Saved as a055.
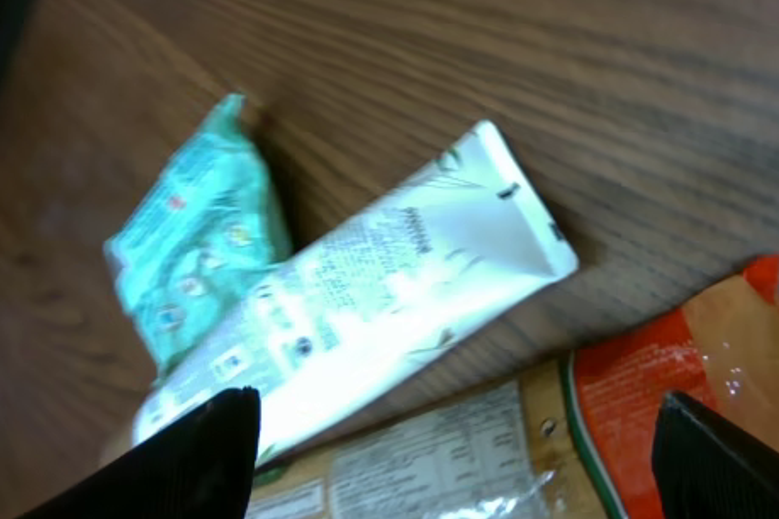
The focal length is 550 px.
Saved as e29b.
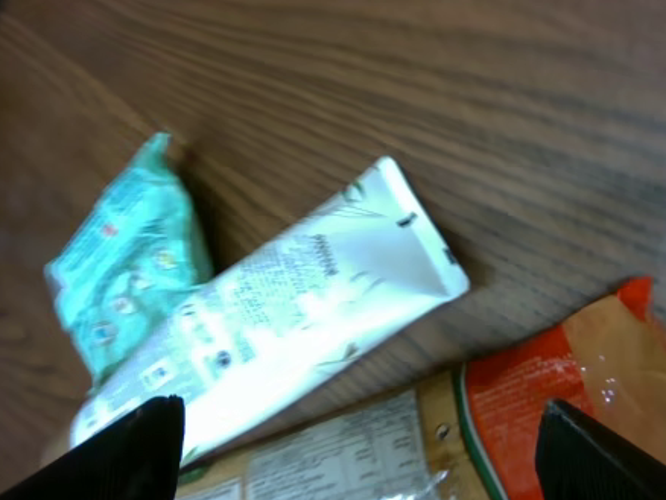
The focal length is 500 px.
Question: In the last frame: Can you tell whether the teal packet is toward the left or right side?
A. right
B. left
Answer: B

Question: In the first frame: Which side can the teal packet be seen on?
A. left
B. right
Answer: A

